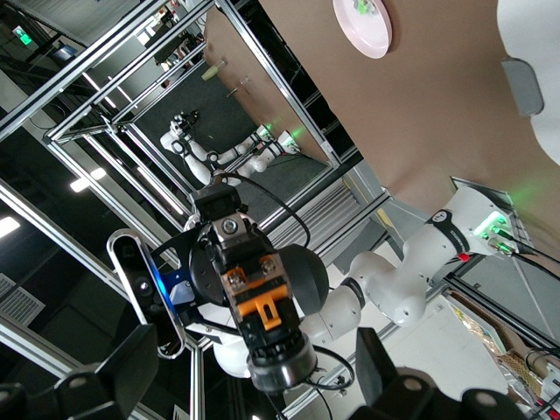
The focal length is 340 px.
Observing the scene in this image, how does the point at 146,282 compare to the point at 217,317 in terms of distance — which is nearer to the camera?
the point at 146,282

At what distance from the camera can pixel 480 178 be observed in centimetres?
82.8

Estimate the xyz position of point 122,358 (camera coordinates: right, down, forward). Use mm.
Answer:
(-57, 53, 120)

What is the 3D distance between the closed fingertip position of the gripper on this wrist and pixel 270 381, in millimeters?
59

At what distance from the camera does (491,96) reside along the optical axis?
60.9 cm

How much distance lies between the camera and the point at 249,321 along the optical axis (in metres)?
0.19

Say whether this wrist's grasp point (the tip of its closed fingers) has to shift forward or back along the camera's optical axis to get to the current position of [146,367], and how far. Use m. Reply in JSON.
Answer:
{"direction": "back", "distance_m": 0.026}

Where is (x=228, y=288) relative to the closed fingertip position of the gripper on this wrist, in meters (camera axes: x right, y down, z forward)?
(-0.020, -0.015, 0.033)

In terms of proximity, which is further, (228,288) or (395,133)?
(395,133)

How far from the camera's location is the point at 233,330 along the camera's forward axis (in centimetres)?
29.2

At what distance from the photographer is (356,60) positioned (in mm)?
938

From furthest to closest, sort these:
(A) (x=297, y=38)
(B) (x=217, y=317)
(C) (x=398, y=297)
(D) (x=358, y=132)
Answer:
(D) (x=358, y=132) → (A) (x=297, y=38) → (C) (x=398, y=297) → (B) (x=217, y=317)

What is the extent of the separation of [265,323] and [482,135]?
708 mm

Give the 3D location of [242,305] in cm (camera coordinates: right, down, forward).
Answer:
(-2.2, 5.4, 19.3)

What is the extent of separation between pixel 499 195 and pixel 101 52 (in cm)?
134.9

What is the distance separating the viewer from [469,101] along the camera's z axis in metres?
0.67

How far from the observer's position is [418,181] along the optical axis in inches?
45.97

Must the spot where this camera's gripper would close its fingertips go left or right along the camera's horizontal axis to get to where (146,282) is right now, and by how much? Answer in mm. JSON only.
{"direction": "left", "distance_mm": 94}

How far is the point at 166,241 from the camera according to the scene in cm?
27.9

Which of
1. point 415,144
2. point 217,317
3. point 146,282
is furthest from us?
point 415,144

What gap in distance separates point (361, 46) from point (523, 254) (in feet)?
2.25

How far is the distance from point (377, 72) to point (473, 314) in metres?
1.31

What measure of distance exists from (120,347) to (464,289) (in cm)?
183.4

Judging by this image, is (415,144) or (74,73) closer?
(415,144)

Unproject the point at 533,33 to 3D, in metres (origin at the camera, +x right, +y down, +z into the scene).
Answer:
(0.221, -0.157, 0.296)

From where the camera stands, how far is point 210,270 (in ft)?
0.89

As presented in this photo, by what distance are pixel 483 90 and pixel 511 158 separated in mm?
164
